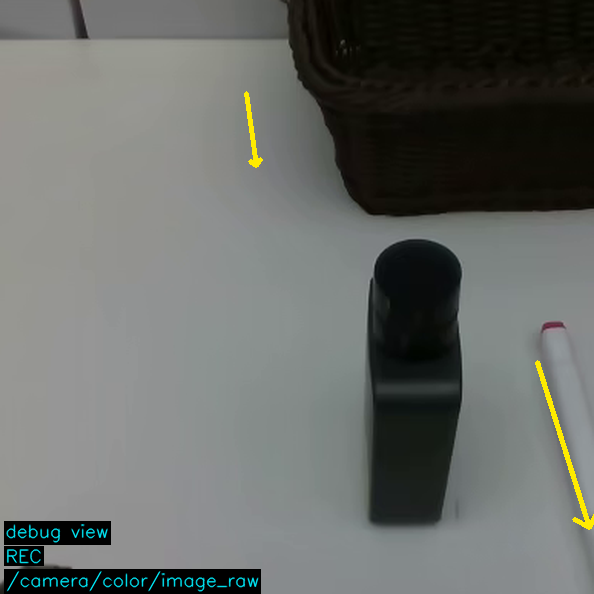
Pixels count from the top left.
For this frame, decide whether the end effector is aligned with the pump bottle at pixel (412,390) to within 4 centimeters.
nope

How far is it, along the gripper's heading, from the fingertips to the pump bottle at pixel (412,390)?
21.3 centimeters more.

